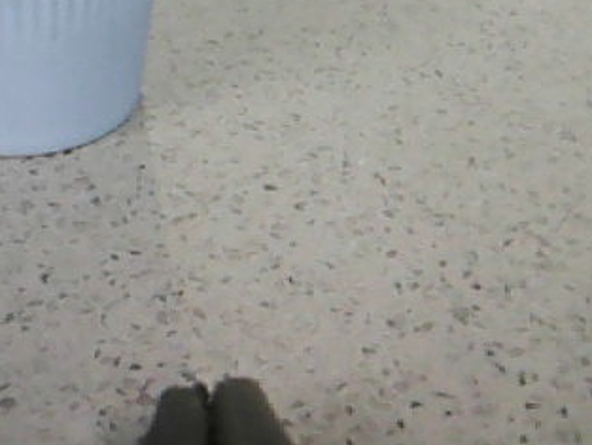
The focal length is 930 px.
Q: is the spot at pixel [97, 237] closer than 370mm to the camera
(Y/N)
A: Y.
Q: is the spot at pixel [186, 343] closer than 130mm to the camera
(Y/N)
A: N.
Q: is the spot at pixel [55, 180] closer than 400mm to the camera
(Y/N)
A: Y.
